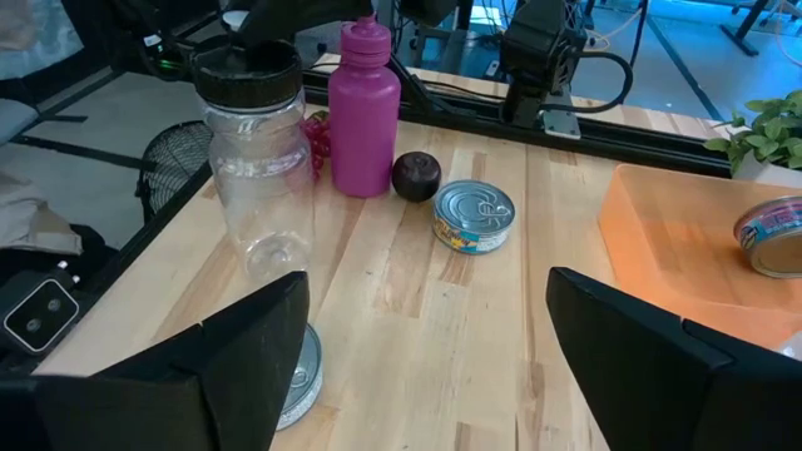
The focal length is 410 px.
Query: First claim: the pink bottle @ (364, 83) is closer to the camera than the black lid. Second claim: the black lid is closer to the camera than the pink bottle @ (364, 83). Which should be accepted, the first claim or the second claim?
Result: The second claim
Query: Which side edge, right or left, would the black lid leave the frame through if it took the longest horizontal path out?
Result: Right
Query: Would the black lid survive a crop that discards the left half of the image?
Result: No
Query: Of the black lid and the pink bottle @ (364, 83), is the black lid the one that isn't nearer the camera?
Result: No
